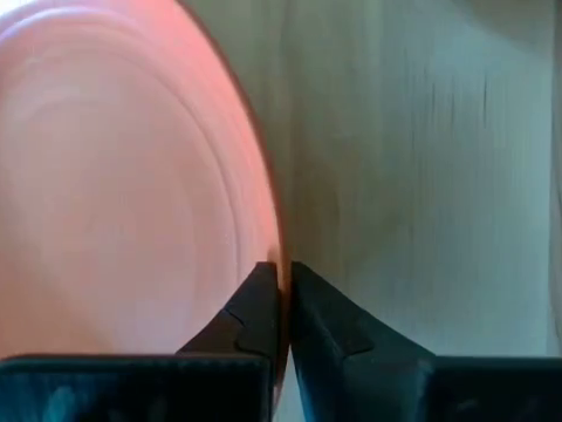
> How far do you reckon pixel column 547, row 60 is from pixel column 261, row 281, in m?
0.096 m.
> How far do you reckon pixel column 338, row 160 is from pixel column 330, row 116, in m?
0.014 m.
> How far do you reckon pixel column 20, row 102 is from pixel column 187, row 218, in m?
0.089 m.
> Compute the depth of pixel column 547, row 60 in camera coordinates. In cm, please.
10.7 cm.
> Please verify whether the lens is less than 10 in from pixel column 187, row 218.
Yes.
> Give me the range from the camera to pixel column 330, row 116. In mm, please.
124 mm.
